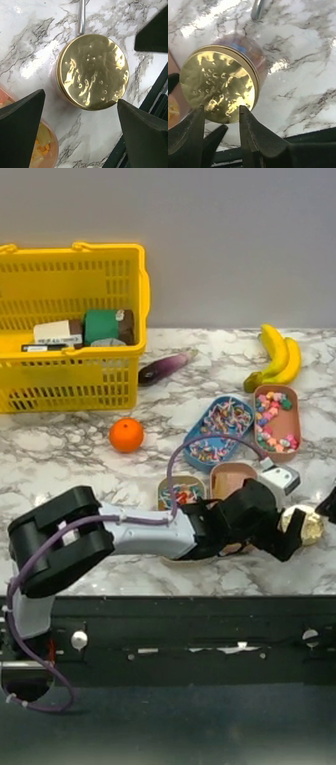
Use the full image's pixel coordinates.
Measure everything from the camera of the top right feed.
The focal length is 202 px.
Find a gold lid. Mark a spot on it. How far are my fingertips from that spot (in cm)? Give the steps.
Where the fingertips would meet: at (221, 110), depth ≈ 14.9 cm
Gold lid: at (219, 85), depth ≈ 19.6 cm
Forward = object depth - fingertip depth = 19.6 - 14.9 = 4.7 cm
Right of the fingertips ≈ -0.4 cm
Down from the fingertips ≈ -1.8 cm
Total distance = √(forward² + right² + down²) = √(4.7² + (-0.4)² + (-1.8)²) = 5.0 cm
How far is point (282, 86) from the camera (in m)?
0.250
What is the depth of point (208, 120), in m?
0.314
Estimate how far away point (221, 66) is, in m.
0.187
